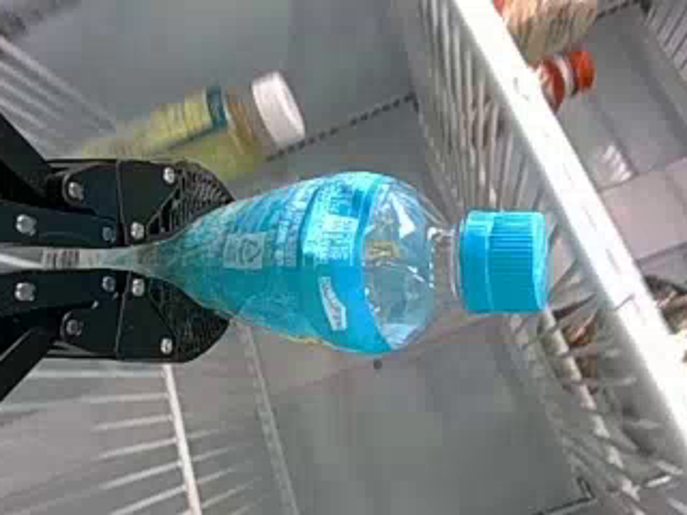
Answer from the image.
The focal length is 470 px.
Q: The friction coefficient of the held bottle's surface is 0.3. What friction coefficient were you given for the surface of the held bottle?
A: The held bottle's surface has a friction coefficient of 0.3.
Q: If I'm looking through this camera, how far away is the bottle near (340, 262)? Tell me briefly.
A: 0.126 m.
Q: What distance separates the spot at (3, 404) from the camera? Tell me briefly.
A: Roughly 0.243 m.
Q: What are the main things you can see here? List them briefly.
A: Bottles, white slatted baskets, black gripper
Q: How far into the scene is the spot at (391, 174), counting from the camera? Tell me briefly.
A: I'd say 0.566 m.
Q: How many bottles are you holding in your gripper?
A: One
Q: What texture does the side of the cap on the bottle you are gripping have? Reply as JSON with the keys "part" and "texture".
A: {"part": "cap", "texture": "vertical ridges"}
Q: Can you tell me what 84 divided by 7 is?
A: 12
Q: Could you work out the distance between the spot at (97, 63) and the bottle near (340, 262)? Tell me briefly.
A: Just about 0.364 m.
